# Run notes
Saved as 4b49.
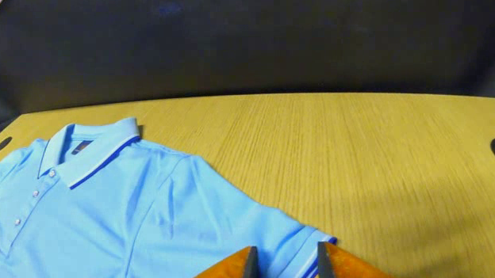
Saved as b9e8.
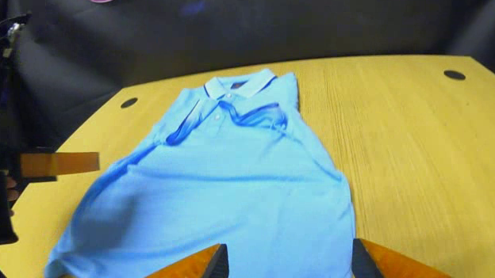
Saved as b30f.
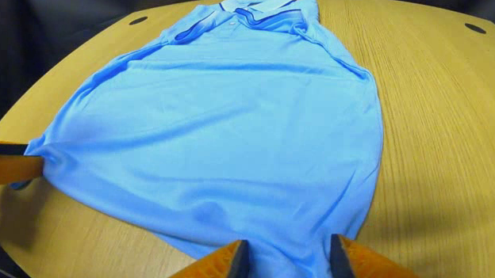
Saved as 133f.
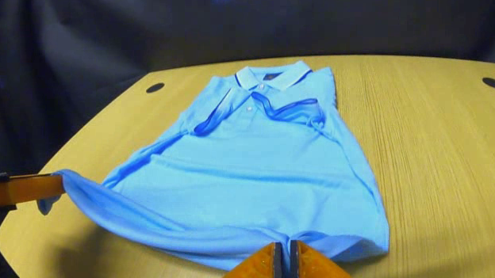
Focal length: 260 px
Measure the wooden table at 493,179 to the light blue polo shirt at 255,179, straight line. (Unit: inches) Around 11.5 inches, point to point.
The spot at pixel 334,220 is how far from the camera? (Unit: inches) Close to 8.9 inches.
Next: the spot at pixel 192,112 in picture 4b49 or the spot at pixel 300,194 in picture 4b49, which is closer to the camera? The spot at pixel 300,194 in picture 4b49 is closer to the camera.
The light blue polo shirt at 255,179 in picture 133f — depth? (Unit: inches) The light blue polo shirt at 255,179 in picture 133f sits about 11.7 inches away.
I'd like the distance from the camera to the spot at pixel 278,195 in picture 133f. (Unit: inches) It's 10.7 inches away.
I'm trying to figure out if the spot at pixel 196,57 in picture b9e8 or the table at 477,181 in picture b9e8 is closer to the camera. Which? It looks like the table at 477,181 in picture b9e8 is nearer.
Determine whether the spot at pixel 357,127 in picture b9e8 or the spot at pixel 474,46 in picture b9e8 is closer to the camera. The spot at pixel 357,127 in picture b9e8, it seems.
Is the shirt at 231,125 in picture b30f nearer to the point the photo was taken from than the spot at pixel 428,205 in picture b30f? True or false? false
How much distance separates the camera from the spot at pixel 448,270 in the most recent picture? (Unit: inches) The spot at pixel 448,270 in the most recent picture sits about 5.5 inches away.
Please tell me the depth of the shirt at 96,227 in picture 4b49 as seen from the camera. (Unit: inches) Close to 7.1 inches.
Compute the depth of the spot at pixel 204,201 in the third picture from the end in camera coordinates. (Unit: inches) 11.7 inches or so.
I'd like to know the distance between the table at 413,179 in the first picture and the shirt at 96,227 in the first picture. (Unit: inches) Looks like 10.8 inches.
